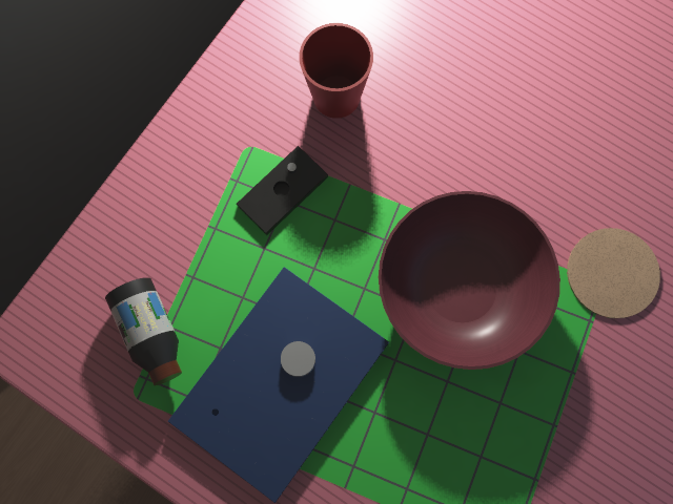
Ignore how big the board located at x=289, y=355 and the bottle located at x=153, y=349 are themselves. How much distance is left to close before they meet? 1.8cm
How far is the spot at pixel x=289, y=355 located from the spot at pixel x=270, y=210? 15.7cm
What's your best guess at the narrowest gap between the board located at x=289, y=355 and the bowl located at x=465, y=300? 2.5cm
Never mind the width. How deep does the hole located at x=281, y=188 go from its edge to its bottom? 0.9cm
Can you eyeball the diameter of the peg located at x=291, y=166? 0.9cm
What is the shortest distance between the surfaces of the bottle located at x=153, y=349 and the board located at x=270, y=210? 11.8cm
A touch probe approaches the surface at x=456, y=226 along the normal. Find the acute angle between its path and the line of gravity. 45 deg
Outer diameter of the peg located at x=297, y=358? 3.5cm
